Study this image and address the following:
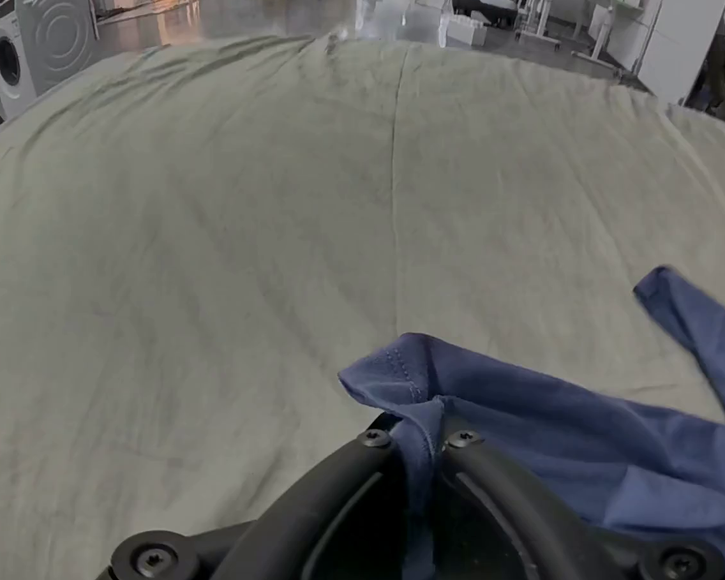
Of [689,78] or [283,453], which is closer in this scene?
[283,453]

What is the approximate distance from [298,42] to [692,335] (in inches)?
32.74

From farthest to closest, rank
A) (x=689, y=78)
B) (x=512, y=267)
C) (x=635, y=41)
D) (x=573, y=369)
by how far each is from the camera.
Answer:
(x=635, y=41)
(x=689, y=78)
(x=512, y=267)
(x=573, y=369)

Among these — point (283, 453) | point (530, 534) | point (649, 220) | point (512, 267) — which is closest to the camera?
point (530, 534)

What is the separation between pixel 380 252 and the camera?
0.28 metres

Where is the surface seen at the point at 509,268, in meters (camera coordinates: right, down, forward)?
(0.115, -0.016, 0.270)

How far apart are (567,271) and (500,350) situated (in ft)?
0.35

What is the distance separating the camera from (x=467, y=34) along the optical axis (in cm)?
232.1

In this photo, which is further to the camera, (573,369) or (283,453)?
(573,369)

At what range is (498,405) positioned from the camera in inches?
6.37

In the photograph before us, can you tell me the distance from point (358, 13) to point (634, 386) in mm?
4198

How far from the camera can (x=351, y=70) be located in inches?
21.16

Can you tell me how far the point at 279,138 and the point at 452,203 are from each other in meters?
0.21

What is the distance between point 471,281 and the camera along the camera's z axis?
262mm

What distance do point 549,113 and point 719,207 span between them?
1.018 feet

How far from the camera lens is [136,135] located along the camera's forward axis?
0.41 meters

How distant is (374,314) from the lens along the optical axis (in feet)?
0.80

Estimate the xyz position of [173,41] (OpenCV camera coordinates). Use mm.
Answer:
(-1966, -2332, 2734)

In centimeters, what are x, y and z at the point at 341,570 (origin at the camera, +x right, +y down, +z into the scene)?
(-0.7, 5.9, 6.3)

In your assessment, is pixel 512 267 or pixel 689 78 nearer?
pixel 512 267

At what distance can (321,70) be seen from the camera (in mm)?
533

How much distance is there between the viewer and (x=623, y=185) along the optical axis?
354mm

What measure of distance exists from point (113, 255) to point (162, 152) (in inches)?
6.43
